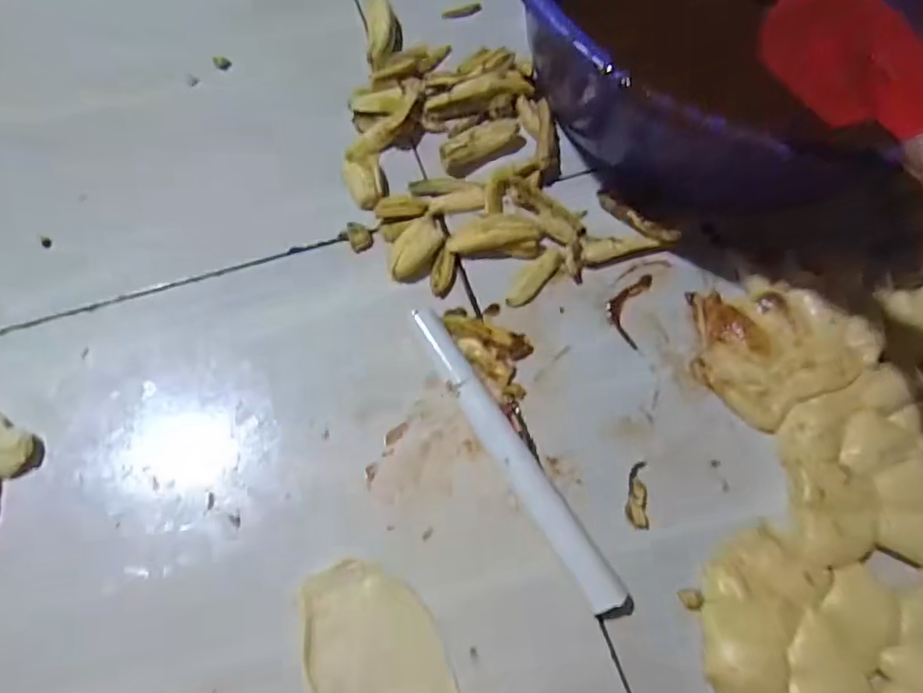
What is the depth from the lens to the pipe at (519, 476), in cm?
40.3
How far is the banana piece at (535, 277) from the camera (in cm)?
46.3
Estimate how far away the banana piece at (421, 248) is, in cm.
45.8
